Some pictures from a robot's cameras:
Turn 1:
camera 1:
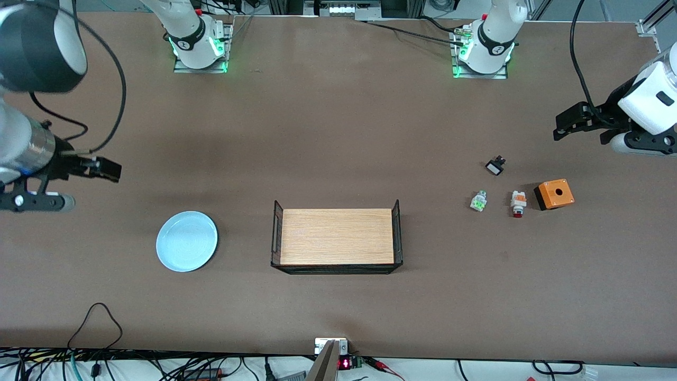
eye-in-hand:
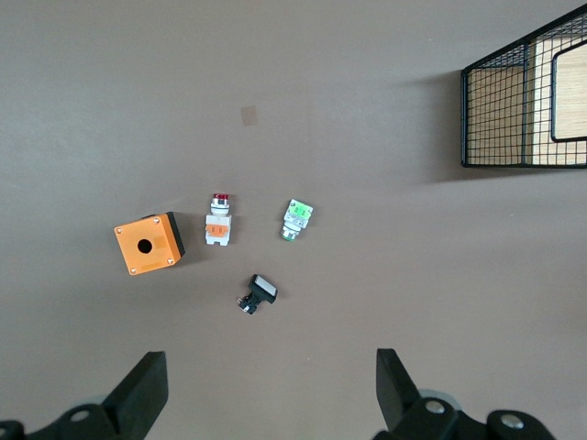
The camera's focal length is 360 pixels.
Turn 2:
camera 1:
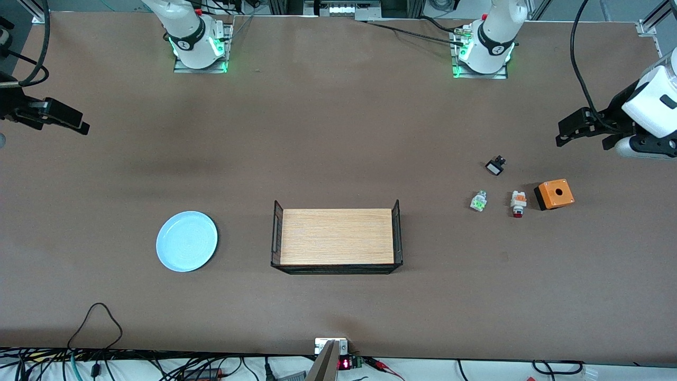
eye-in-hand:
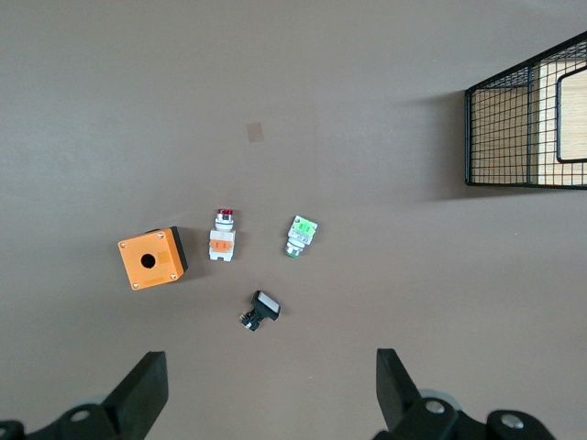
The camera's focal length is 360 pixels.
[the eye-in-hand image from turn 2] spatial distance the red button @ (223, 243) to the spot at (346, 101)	30 centimeters.
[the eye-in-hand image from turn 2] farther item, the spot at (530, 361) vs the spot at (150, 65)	The spot at (530, 361).
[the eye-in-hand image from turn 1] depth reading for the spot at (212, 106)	56 centimeters.
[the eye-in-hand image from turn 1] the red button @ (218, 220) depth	57 centimeters.
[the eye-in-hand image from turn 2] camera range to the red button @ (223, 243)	56 centimeters.
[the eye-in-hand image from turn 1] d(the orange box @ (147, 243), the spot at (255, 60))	33 centimeters.
